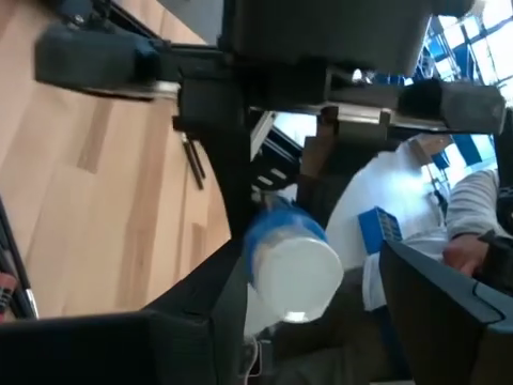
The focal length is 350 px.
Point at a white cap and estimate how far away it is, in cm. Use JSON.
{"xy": [298, 267], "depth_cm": 8.2}
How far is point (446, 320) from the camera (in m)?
0.07
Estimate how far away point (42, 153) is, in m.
0.38
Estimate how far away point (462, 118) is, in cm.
14.2
